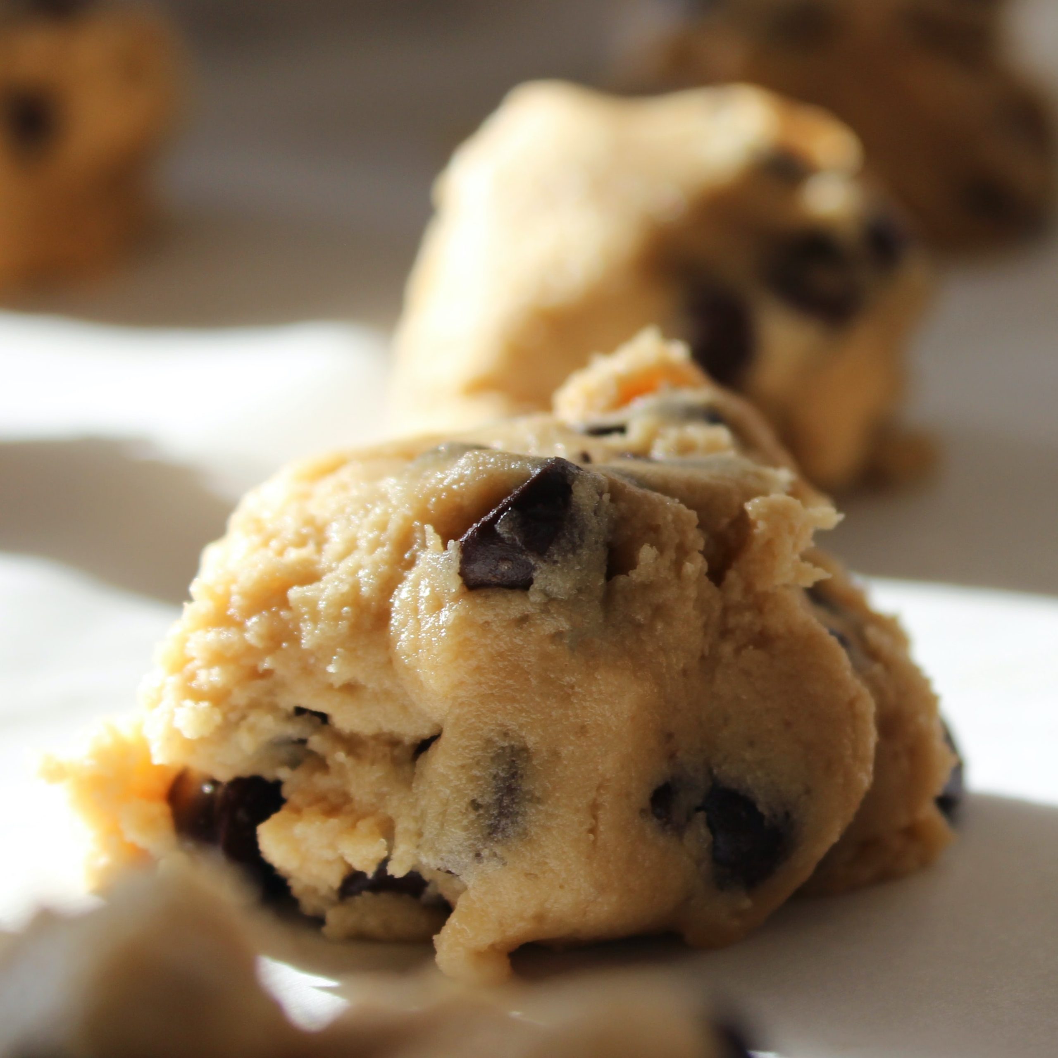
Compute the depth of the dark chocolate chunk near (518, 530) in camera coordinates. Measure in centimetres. 12.5 centimetres
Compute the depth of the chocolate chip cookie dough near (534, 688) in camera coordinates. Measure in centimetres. 12.5 centimetres
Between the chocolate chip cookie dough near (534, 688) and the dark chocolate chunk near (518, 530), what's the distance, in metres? 0.009 metres
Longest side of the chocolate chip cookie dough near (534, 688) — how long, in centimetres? 4.9 centimetres
